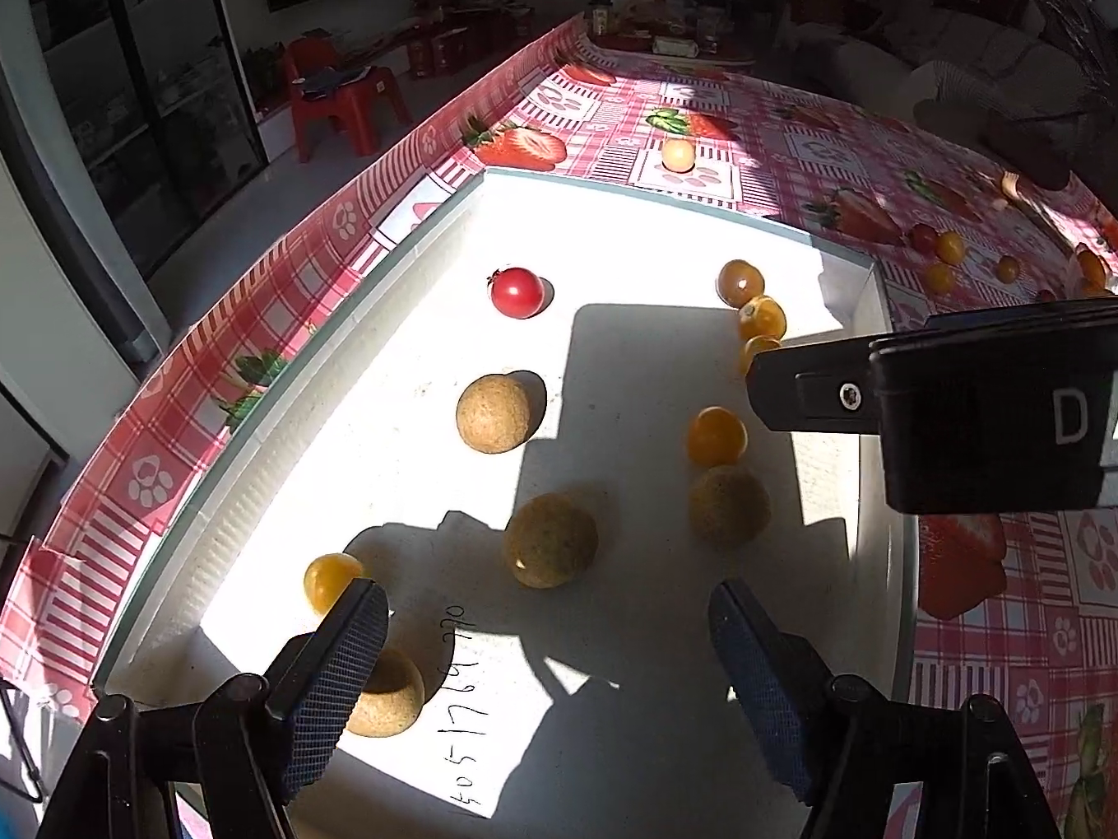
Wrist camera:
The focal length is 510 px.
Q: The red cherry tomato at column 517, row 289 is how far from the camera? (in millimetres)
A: 200 millimetres
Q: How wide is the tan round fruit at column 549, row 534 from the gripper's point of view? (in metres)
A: 0.026 metres
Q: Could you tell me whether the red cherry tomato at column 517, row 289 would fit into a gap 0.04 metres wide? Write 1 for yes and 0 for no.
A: 1
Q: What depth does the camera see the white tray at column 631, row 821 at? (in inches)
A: 4.2 inches
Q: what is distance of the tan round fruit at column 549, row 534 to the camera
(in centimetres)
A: 13.3 centimetres
